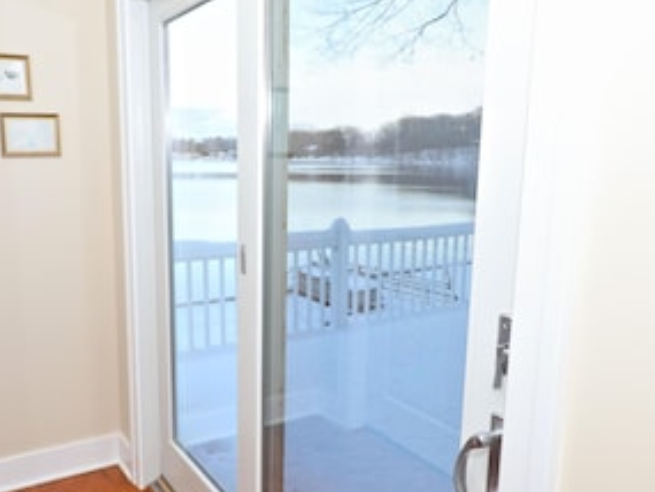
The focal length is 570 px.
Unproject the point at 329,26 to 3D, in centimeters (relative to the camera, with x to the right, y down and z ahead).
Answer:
(-1, -49, 129)

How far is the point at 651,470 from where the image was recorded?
0.76m

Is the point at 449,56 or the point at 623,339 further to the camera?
the point at 449,56

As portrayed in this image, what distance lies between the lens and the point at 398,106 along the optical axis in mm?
1152

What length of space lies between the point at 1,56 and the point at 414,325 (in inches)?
74.7

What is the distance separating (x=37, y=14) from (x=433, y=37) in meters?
1.77

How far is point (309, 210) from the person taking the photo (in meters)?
1.41

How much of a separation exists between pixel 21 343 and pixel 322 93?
69.3 inches

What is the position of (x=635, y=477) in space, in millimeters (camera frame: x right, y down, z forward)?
(372, 287, 775)

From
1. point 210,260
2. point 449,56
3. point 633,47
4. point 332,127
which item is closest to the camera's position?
point 633,47

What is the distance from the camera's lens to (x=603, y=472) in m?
0.81

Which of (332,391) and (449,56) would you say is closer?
(449,56)

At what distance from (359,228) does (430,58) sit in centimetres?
39

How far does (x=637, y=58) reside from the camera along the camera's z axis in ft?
2.41

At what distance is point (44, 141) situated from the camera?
220cm

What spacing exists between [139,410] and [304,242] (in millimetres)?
1337

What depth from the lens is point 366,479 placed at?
1341mm

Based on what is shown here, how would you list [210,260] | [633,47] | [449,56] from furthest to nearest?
[210,260] → [449,56] → [633,47]

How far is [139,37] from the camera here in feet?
6.93

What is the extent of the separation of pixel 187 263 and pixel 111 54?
938 mm

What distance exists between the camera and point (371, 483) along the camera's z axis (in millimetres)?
1332

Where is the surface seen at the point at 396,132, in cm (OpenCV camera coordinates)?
(12, -22, 116)

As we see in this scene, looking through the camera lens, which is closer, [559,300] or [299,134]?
[559,300]
